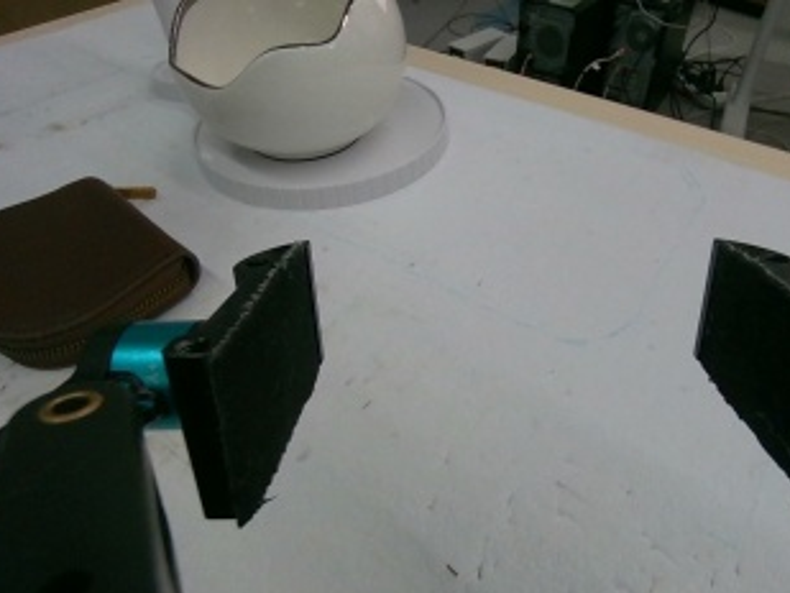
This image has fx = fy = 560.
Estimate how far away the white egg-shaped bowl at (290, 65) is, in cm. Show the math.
Physical size ≈ 11.7 cm
Edges: (180, 79), (400, 79)
Apparent size = 400 - 180 = 220 px
Distance from the camera = focal length × physical size / apparent size = 560 × 11.7 / 220 = 29.8 cm
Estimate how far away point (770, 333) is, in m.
0.091
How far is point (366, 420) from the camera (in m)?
0.229
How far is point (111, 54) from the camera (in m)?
0.484
